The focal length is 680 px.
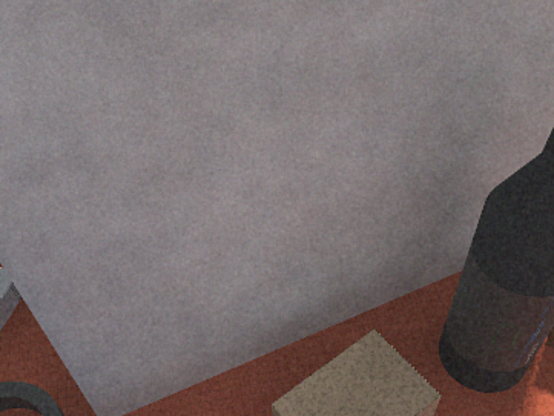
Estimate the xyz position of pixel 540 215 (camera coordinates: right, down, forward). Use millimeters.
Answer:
(159, 5, 413)

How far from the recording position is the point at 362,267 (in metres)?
0.562

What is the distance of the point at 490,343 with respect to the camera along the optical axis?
0.508m

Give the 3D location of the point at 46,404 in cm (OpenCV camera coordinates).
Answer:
(-19.1, 16.3, 54.7)

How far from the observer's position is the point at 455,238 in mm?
596

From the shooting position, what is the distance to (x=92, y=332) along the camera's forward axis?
462mm

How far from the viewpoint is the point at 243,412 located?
1.844 feet

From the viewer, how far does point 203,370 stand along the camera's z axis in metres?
0.569

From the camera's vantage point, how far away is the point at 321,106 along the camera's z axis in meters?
0.405

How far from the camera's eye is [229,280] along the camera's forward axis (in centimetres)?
49.0

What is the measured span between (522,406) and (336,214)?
0.237m

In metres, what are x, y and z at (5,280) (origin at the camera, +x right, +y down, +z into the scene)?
(-0.255, 0.068, 0.625)

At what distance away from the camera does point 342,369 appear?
1.727 feet
